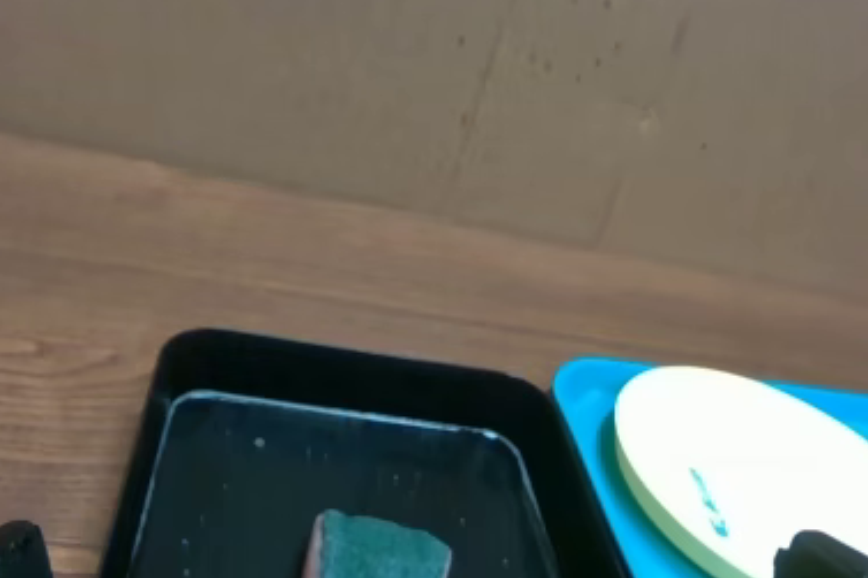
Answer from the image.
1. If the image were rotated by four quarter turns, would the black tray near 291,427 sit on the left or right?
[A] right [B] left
[B] left
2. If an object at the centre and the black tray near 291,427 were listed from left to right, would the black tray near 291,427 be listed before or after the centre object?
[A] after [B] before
[B] before
